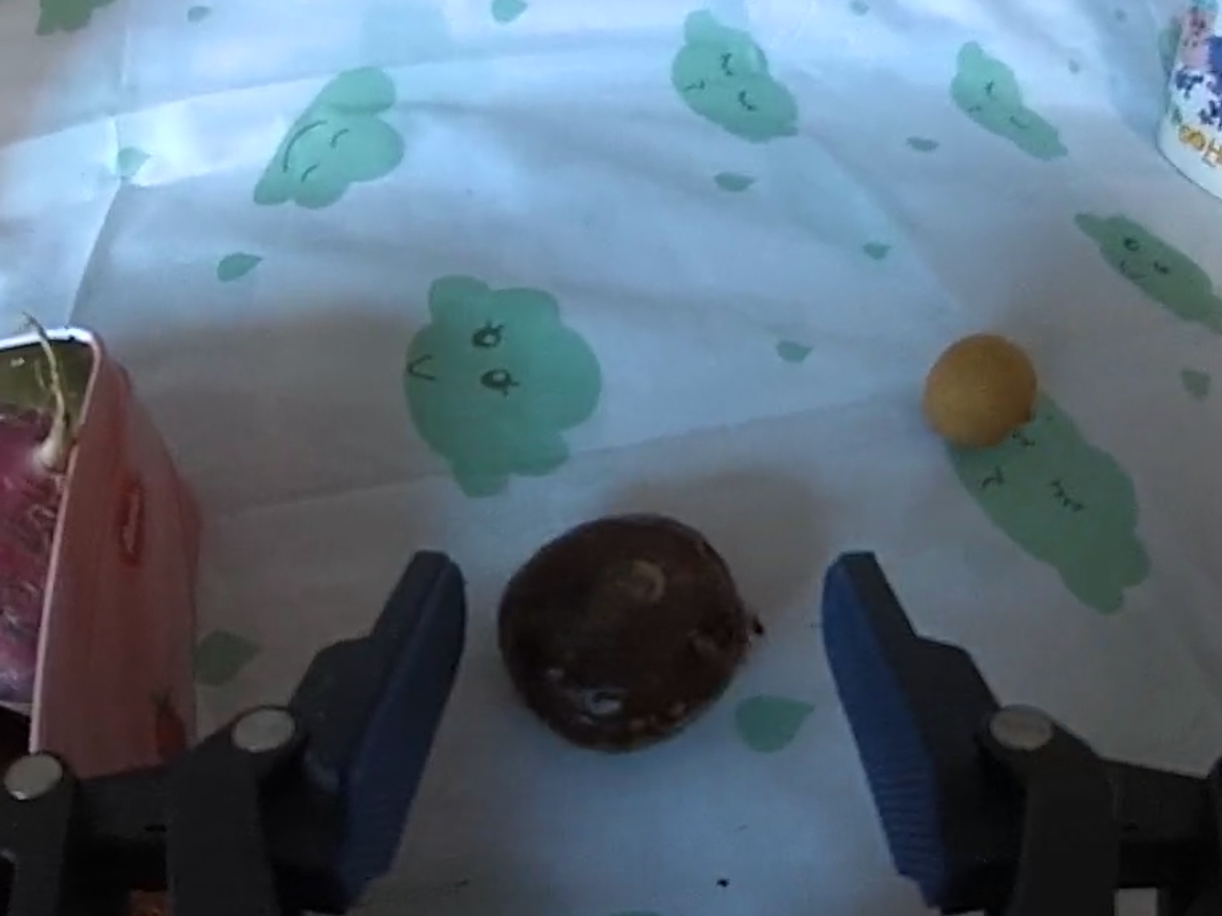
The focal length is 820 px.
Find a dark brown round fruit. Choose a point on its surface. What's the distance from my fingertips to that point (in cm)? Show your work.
Where the fingertips would meet: at (638, 577), depth ≈ 13.1 cm
Dark brown round fruit: at (630, 630), depth ≈ 12.0 cm
Forward = object depth − fingertip depth = 12.0 − 13.1 = -1.1 cm
Right of the fingertips ≈ -0.1 cm
Down from the fingertips ≈ 0.6 cm
Distance = √(forward² + right² + down²) = √((-1.1)² + (-0.1)² + 0.6²) = 1.3 cm
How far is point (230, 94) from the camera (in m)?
0.25
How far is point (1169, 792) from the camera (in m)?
0.06
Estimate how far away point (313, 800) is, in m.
0.07
